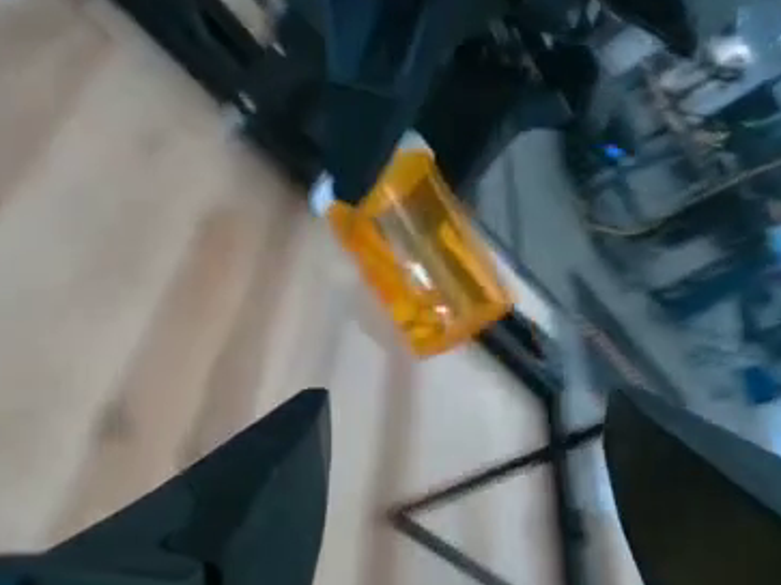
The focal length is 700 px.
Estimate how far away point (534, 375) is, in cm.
71.2
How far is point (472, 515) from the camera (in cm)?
53.0
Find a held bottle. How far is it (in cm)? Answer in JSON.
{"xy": [427, 250], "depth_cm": 22.8}
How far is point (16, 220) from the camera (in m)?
0.341
